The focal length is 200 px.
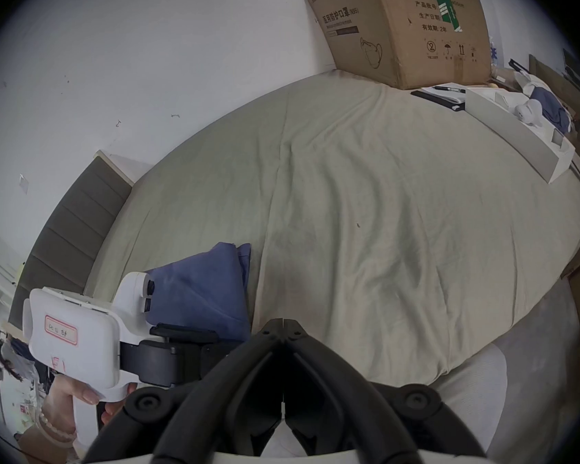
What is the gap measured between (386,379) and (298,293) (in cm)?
13.4

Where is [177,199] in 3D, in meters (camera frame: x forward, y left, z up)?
(0.491, 0.318, 0.096)

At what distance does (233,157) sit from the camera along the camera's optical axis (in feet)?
1.606

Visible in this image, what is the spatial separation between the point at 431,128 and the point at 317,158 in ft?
0.839

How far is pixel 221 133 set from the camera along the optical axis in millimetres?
692

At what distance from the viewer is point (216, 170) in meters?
0.485

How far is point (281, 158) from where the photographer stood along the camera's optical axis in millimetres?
389

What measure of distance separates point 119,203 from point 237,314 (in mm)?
1259

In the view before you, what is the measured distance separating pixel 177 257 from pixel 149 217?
0.315 meters

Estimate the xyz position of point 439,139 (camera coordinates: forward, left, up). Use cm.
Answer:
(27.1, -28.0, 17.4)

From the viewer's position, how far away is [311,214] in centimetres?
27.3

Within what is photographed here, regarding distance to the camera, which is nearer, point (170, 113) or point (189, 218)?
point (189, 218)

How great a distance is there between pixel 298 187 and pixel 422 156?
221 millimetres

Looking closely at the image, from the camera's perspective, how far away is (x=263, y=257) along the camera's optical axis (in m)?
0.262

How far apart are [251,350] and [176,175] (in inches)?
29.03

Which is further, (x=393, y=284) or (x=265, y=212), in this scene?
(x=265, y=212)

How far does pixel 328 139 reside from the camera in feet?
1.207

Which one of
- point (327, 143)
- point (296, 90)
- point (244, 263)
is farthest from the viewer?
point (296, 90)

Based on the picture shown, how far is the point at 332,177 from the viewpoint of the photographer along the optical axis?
30.0 cm

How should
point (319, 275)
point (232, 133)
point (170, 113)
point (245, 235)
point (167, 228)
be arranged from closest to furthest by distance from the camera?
point (319, 275) → point (245, 235) → point (167, 228) → point (232, 133) → point (170, 113)

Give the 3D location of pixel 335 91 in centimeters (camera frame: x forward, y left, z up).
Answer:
(55.0, -16.0, 48.1)

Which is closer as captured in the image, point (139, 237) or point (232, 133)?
point (139, 237)

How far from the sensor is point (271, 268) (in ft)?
0.813
